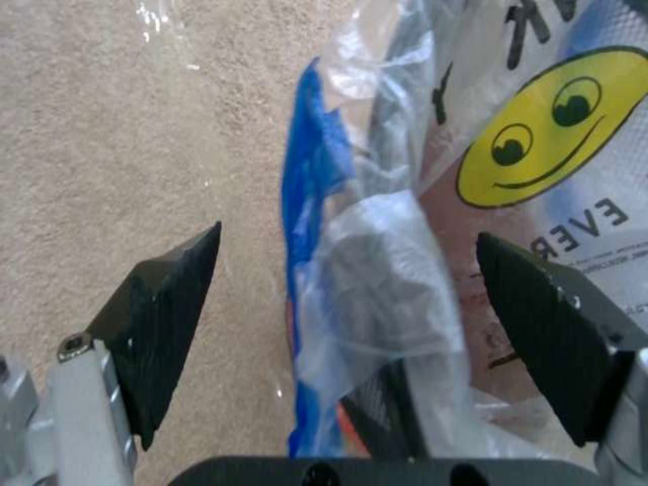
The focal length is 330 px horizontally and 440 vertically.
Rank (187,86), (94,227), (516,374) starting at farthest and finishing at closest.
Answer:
1. (187,86)
2. (94,227)
3. (516,374)

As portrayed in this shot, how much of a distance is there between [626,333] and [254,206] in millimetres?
319

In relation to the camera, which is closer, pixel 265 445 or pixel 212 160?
pixel 265 445

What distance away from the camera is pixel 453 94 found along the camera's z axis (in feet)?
0.593

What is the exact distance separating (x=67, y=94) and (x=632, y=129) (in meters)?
0.449

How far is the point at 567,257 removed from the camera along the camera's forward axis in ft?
0.675

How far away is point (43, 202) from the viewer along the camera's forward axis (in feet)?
0.979

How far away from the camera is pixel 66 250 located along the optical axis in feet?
0.975

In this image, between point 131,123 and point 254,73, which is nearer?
point 131,123

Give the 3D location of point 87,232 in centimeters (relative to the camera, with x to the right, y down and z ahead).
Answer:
(-22.0, -0.6, 30.4)

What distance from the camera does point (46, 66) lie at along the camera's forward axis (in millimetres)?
319

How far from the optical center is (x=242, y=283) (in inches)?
13.24

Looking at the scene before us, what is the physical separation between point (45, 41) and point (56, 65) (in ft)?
0.070

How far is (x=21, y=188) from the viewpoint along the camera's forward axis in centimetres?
29.5

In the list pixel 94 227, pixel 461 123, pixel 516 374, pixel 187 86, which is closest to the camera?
pixel 461 123

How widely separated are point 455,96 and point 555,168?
0.246 feet

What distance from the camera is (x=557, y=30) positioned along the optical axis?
0.545 ft

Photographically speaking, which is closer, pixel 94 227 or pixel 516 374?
pixel 516 374

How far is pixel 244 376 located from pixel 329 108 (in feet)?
0.874

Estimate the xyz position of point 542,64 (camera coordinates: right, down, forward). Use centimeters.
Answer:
(11.7, -7.1, 17.5)

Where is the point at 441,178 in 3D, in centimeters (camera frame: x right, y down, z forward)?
(7.8, -3.1, 21.8)

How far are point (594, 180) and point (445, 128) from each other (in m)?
0.092

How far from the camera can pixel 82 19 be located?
33.6 cm
